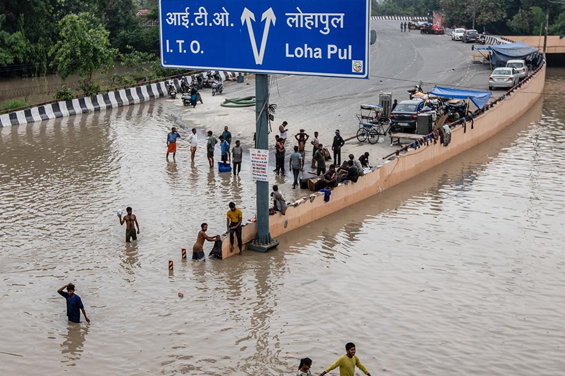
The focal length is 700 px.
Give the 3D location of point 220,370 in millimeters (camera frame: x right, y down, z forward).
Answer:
(-1033, 3062, 11844)

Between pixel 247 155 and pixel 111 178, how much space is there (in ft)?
18.6

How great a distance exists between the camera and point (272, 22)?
16.5 m

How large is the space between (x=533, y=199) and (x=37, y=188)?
15.9 meters

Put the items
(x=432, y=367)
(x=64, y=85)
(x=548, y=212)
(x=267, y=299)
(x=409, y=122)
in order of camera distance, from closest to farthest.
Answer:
(x=432, y=367)
(x=267, y=299)
(x=548, y=212)
(x=409, y=122)
(x=64, y=85)

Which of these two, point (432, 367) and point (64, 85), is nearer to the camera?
point (432, 367)

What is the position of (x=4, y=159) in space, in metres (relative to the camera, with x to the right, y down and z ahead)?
(-10.40, -1.07, 26.53)

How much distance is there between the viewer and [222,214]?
20.0m

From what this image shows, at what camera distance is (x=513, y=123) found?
119ft

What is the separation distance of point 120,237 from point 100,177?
6526 millimetres

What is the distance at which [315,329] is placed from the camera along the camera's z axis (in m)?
13.4

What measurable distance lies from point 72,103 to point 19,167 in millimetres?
12228

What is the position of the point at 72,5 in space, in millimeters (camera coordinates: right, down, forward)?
(-16144, -14009, 54257)

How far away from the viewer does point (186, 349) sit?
12.5m

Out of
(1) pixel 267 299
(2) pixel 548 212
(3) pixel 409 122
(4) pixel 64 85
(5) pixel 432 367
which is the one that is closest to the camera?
(5) pixel 432 367

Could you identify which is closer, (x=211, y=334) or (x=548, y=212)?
(x=211, y=334)

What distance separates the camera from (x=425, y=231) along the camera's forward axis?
763 inches

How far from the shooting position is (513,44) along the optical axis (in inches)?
1948

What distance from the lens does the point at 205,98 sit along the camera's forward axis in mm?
40935

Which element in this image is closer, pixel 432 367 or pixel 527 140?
pixel 432 367

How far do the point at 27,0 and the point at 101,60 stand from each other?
13824mm

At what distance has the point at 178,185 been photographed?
76.4 feet

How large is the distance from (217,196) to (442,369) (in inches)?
445
